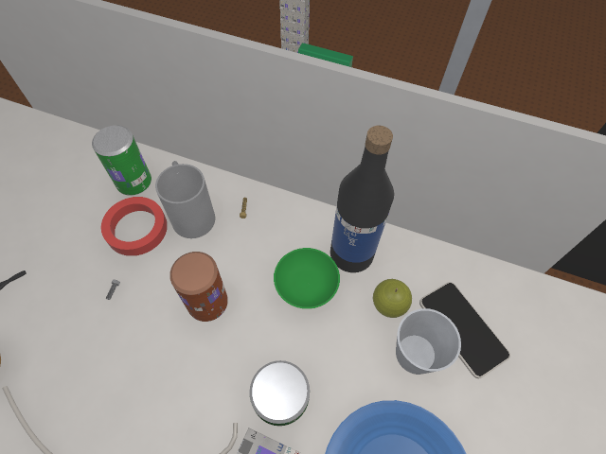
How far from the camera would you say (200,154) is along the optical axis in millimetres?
1259

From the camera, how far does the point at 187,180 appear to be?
77.2 cm

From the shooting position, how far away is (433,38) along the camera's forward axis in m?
2.519

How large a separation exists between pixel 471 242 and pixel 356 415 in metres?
0.646

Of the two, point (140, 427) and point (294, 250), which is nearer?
point (140, 427)

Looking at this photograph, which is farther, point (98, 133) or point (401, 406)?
point (98, 133)

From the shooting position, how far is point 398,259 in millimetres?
782

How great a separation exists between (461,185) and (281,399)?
0.604 metres

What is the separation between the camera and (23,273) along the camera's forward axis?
75.4cm

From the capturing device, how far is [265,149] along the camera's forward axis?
113.0 cm

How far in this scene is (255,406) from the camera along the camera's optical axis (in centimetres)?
62.8

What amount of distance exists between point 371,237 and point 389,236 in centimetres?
14.6

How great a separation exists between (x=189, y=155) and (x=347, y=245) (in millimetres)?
740

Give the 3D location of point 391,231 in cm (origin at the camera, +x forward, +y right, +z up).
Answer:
(81.1, 15.7, -0.8)

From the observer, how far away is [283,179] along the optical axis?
1.209 metres

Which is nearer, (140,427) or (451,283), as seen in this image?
(140,427)

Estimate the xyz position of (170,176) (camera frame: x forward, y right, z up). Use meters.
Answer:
(0.749, -0.217, 0.083)

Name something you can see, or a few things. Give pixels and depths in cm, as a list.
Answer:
- phone (472, 330): 71.3 cm
- cup (427, 341): 70.7 cm
- bottle (363, 205): 60.0 cm
